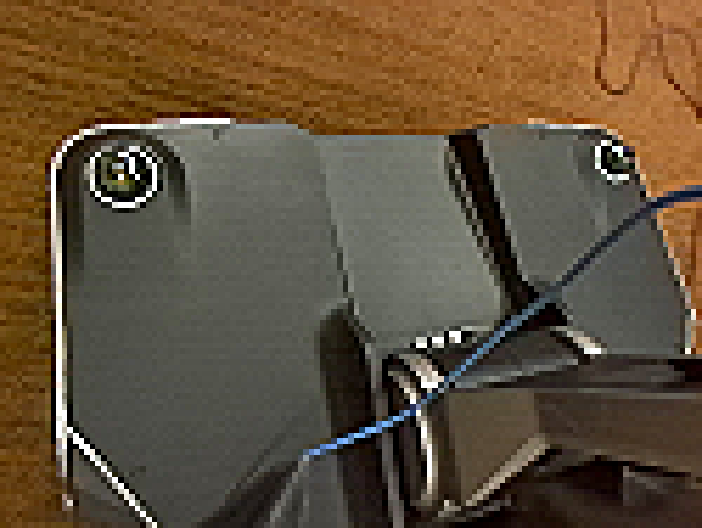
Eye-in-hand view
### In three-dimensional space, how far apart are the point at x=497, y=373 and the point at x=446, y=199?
roughly 24.7 centimetres

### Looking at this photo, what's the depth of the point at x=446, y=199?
roughly 55.9 centimetres

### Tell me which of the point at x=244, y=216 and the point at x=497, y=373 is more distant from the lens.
the point at x=244, y=216

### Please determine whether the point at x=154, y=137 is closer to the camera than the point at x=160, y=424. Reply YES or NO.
NO

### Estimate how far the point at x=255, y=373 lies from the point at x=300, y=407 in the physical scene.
roughly 4.5 centimetres

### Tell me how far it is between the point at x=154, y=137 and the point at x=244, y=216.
roughly 10.1 centimetres

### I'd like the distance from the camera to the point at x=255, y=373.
roughly 41.2 centimetres

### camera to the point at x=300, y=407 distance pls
roughly 40.9 centimetres

